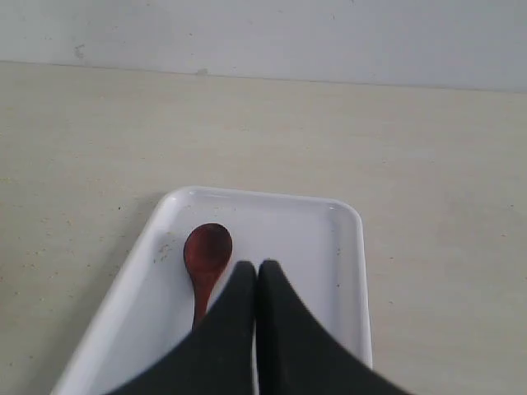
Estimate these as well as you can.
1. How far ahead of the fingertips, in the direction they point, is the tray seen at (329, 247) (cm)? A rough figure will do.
23 cm
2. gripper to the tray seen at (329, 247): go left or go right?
right
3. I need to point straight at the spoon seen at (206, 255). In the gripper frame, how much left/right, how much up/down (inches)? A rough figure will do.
2 in left, 4 in down
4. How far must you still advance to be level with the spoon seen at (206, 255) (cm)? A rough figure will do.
21 cm
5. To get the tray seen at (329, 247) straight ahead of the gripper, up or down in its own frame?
down
